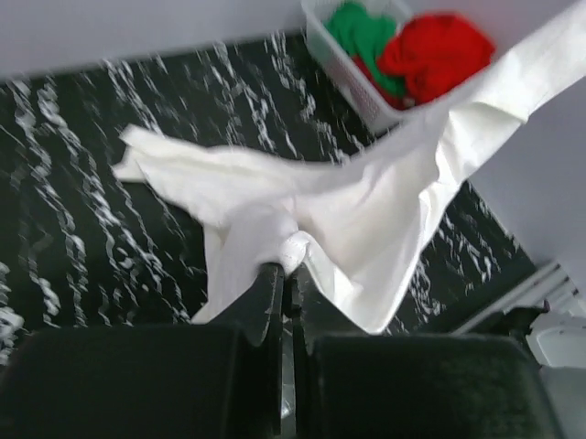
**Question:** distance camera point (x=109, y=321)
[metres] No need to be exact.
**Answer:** 0.50m

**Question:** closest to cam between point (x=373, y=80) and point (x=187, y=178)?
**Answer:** Point (x=187, y=178)

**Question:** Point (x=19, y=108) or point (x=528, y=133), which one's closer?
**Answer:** Point (x=19, y=108)

